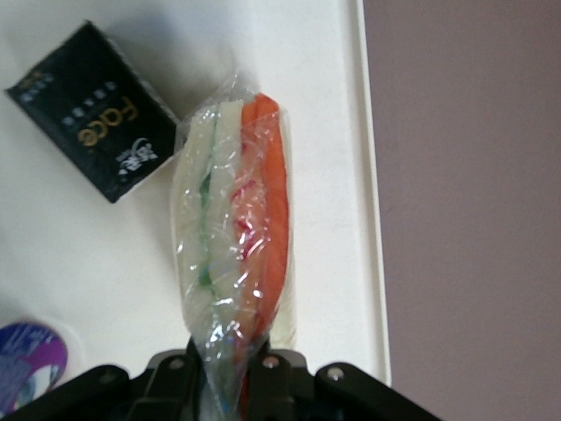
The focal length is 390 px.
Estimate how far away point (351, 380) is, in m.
0.10
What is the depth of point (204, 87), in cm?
21.4
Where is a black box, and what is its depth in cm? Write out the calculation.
Pixel: (91, 112)
Edges: (47, 56), (150, 173)
Span in pixels = √((150 - 47)² + (173 - 56)²) = 156 px
Physical span ≈ 7.1 cm
Depth = focal length × physical span / span in pixels = 390 × 7.1 / 156 = 17.8 cm
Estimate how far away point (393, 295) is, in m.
0.27
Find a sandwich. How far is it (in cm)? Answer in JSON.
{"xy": [231, 247], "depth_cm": 13.7}
